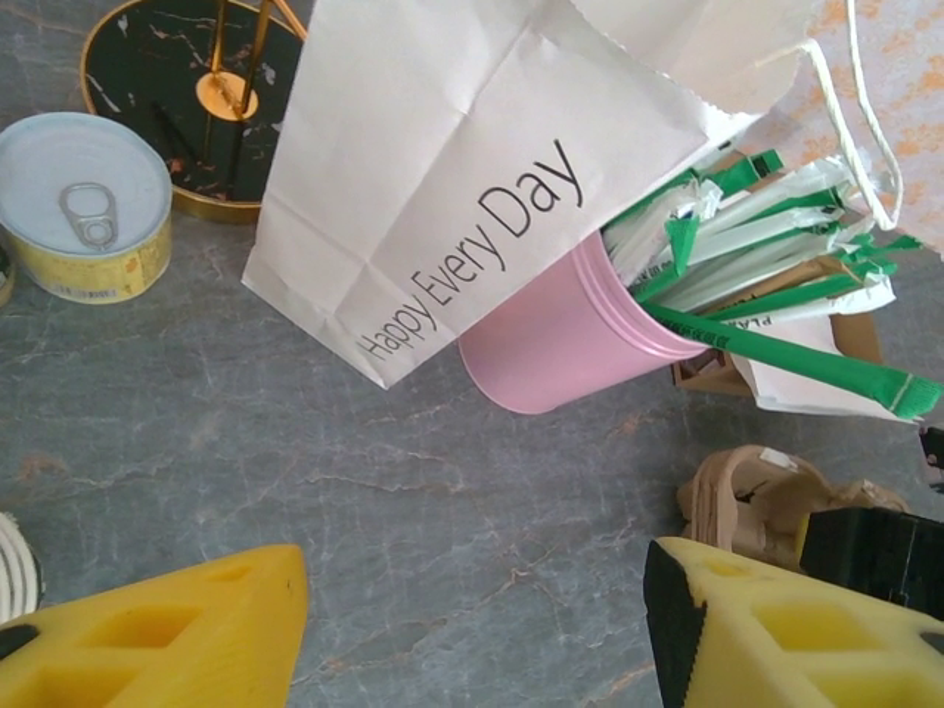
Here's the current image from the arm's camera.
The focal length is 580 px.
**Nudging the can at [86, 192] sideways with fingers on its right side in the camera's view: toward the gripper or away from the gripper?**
away from the gripper

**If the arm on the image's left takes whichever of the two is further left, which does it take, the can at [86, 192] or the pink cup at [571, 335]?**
the can

